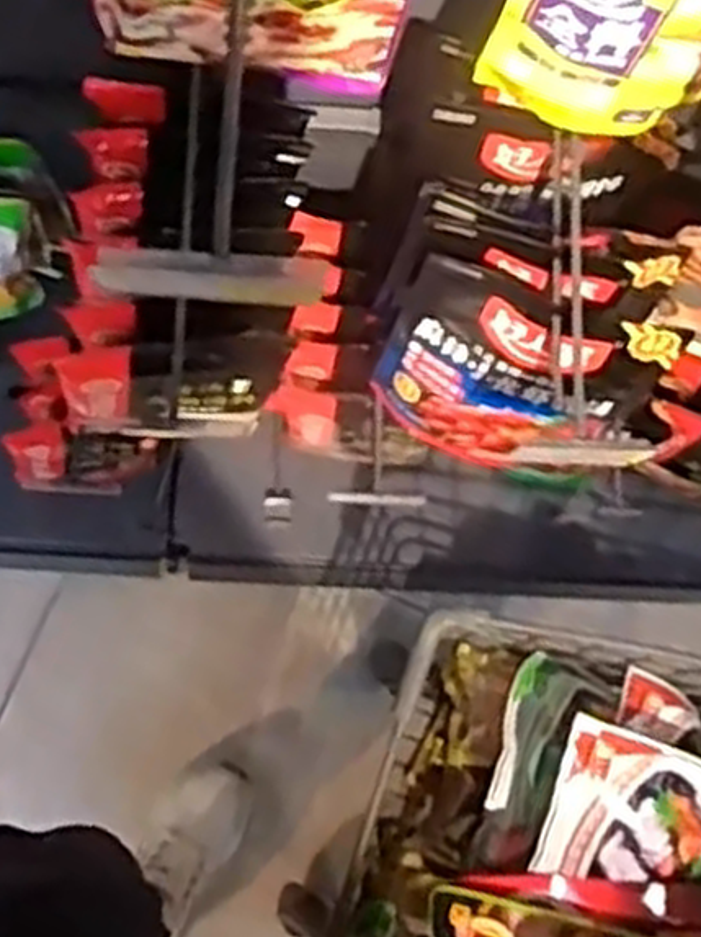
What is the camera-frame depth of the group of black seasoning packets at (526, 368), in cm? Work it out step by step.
Edges: (382, 343), (657, 438)
Actual span across the view ~ 21.6 cm
Span in the image = sqrt((657 - 382)**2 + (438 - 343)**2) = 291 px
Focal length ~ 1210 px
Distance from the camera = focal length * actual span / span in the image = 1210 * 21.6 / 291 = 89.8 cm
